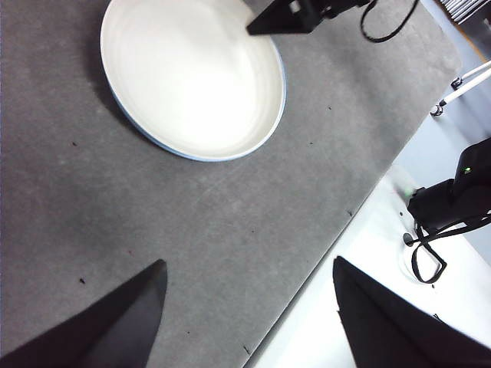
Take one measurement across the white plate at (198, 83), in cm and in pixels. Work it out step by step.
Physical span ~ 21.0 cm
Edges: (108, 80), (285, 80)
Span in the image = 285 - 108 = 177 px
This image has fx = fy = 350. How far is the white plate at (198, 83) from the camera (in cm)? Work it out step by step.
Depth = focal length * physical span / span in the image = 350 * 21.0 / 177 = 41.5 cm
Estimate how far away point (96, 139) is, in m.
0.327
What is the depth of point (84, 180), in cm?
30.9
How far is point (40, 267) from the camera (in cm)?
27.0
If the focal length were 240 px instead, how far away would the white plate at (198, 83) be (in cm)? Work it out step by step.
Depth = focal length * physical span / span in the image = 240 * 21.0 / 177 = 28.5 cm
